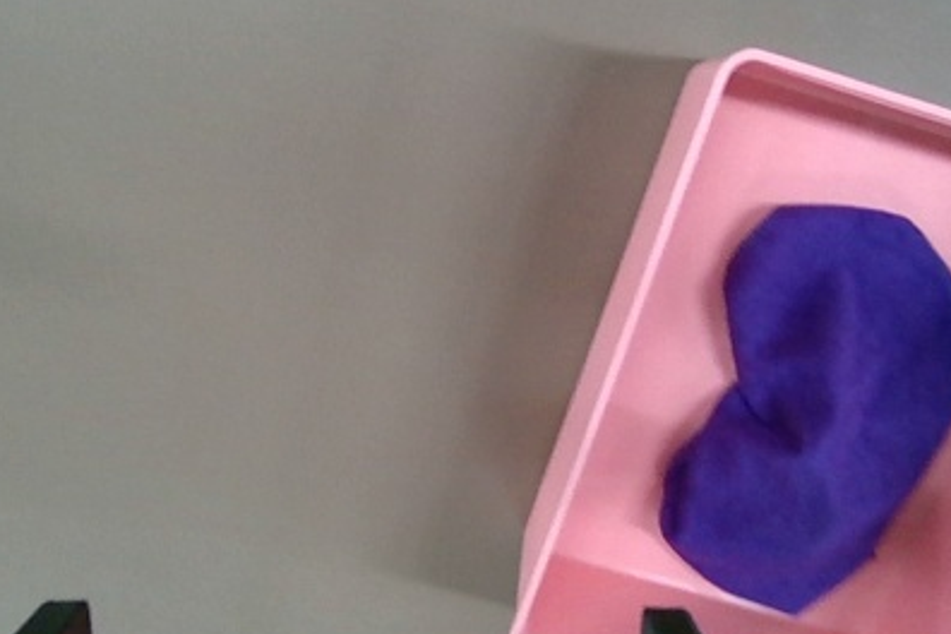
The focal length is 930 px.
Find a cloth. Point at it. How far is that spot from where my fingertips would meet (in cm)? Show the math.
Where the fingertips would meet: at (377, 627), depth: about 16.4 cm
Cloth: at (860, 347), depth: about 48.8 cm
Ahead = object depth - fingertip depth = 48.8 - 16.4 = 32.4 cm
Right of the fingertips: about 23.3 cm
Down from the fingertips: about -2.9 cm
Total distance = sqrt(ahead^2 + right^2 + down^2) = sqrt(32.4^2 + 23.3^2 + (-2.9)^2) = 40.0 cm
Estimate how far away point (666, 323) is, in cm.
51.8
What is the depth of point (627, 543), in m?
0.562
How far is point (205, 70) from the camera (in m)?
0.487
